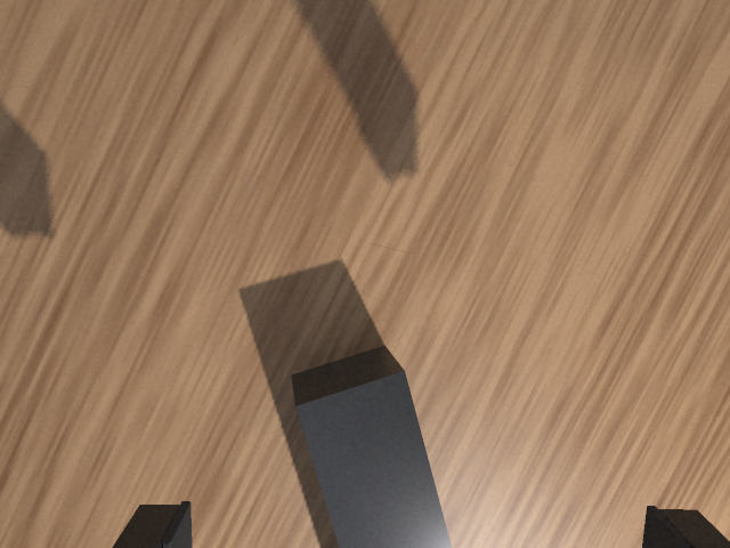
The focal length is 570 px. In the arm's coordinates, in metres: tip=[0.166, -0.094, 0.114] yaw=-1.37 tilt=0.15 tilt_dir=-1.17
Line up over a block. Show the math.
Block: pixel (370, 453)
Going straight down, the gripper lands at: (378, 452)
Error right in the picture ≈ -0.003 m
Error up in the picture ≈ 0.000 m
Picture right, in the arm's axes = (cos(yaw), sin(yaw)) = (cos(-1.37), sin(-1.37)) = (0.199, -0.980)
Picture up, in the arm's axes = (-sin(yaw), cos(yaw)) = (0.980, 0.199)
Move = error right · picture right + error up · picture up = -0.003 · (0.199, -0.980) + 0.000 · (0.980, 0.199) = (-0.001, 0.003) m
Target = tip + move = (0.166, -0.094) + (-0.001, 0.003) = (0.165, -0.091) m
Distance to move = √((-0.001)² + 0.003²) = 0.003 m
Lined up before moving (within 0.02 m)? 0.003 < 0.02, so yes
